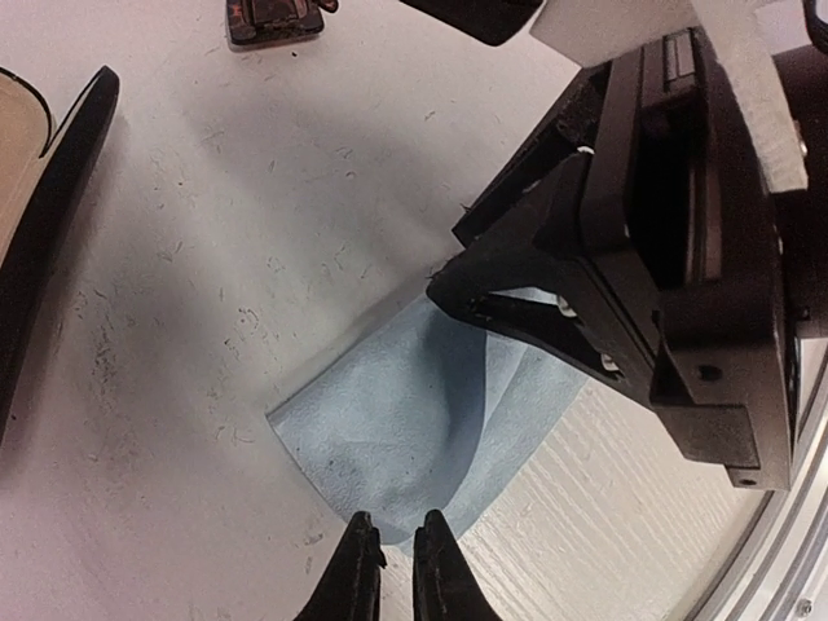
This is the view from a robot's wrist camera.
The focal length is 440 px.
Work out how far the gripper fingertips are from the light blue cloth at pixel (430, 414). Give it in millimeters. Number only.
54
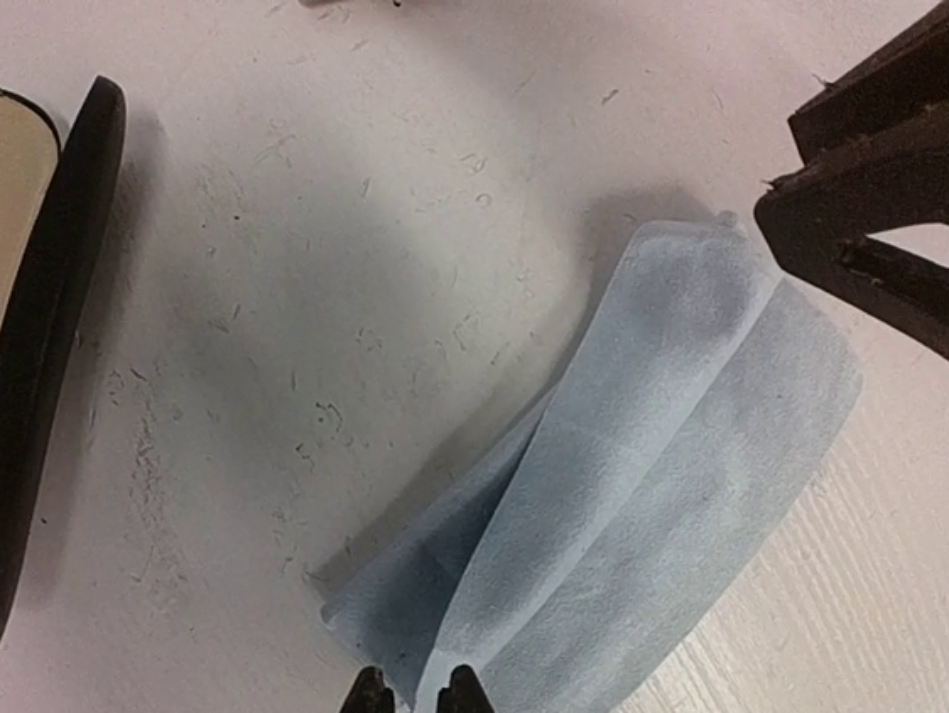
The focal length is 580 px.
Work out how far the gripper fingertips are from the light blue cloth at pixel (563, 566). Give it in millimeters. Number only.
43
